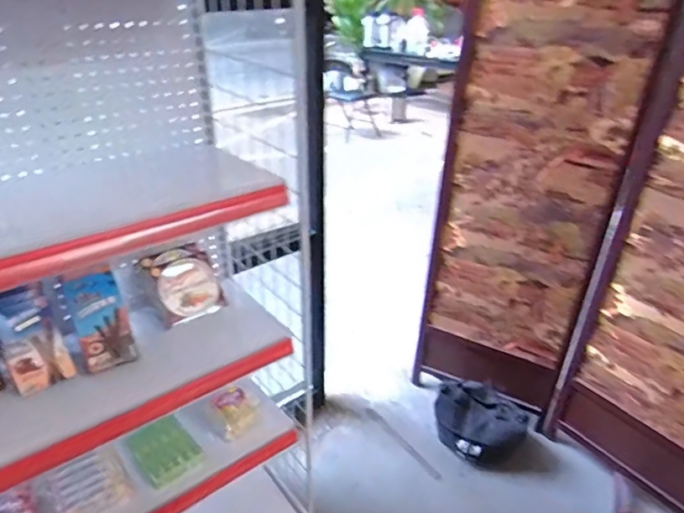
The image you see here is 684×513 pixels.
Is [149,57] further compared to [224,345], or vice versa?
[224,345]

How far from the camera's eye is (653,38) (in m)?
1.117

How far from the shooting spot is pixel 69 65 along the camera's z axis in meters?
0.872

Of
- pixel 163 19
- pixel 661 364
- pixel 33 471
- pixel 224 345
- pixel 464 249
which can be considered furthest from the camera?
pixel 464 249

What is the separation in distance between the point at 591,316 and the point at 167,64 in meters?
1.280

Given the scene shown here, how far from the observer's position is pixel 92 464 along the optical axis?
100.0cm

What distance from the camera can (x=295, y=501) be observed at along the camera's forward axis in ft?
4.347

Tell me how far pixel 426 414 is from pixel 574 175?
3.125 feet

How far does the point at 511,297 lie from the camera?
159.2cm

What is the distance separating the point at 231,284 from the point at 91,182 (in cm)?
38.2

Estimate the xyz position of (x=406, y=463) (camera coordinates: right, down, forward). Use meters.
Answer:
(0.205, 0.655, 1.623)

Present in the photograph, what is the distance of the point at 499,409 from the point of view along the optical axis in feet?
5.350

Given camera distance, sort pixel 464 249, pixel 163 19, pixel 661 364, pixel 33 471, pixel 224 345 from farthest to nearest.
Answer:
pixel 464 249 > pixel 661 364 > pixel 224 345 > pixel 163 19 > pixel 33 471

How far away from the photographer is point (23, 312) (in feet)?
2.820

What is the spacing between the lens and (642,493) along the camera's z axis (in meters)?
1.503

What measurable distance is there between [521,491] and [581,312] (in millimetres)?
553

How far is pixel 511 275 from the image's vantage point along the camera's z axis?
1563 millimetres

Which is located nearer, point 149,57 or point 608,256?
point 149,57

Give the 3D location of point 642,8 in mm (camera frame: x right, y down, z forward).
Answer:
(651, -537, 1107)

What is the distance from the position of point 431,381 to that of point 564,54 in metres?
1.160

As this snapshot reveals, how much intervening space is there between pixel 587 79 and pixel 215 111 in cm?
89.0

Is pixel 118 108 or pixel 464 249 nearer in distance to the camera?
pixel 118 108

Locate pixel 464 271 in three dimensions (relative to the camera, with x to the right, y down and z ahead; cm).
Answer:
(39.1, 4.7, 163.3)
